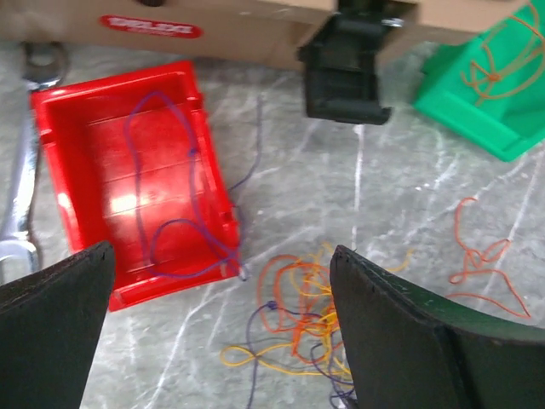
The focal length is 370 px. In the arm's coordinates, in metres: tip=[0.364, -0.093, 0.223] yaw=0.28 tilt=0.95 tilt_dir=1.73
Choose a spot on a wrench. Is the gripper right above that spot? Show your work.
Wrench: at (11, 244)
Spot straight below the gripper: (195, 234)
Gap right in the image ≈ -0.164 m
Gap up in the image ≈ -0.011 m
Image right, in the arm's axes = (cos(yaw), sin(yaw)) = (cos(0.28), sin(0.28)) = (0.961, 0.276)
Image up, in the arm's axes = (-sin(yaw), cos(yaw)) = (-0.276, 0.961)
Move = gap right × image right + gap up × image up = -0.164 × (0.961, 0.276) + (-0.011) × (-0.276, 0.961) = (-0.155, -0.056) m
Target = tip + move = (0.364, -0.093) + (-0.155, -0.056) = (0.209, -0.149) m
Length of the move = √((-0.155)² + (-0.056)²) = 0.165 m
Lined up (within 0.02 m)? 0.165 ≥ 0.02, so no
